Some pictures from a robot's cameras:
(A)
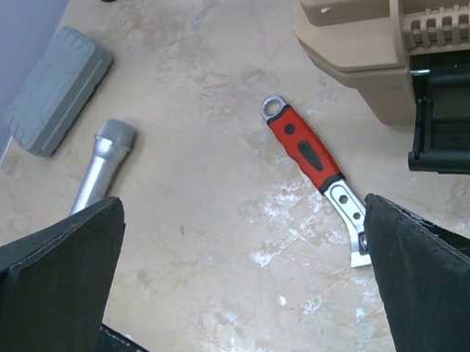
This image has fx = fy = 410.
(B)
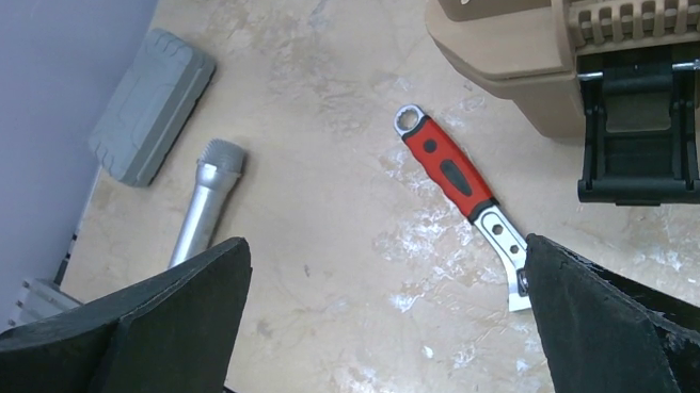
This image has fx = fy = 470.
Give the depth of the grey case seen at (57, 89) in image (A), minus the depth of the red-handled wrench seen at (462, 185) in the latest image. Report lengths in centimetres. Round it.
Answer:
23 centimeters
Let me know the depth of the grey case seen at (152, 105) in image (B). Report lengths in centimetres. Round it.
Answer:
59 centimeters
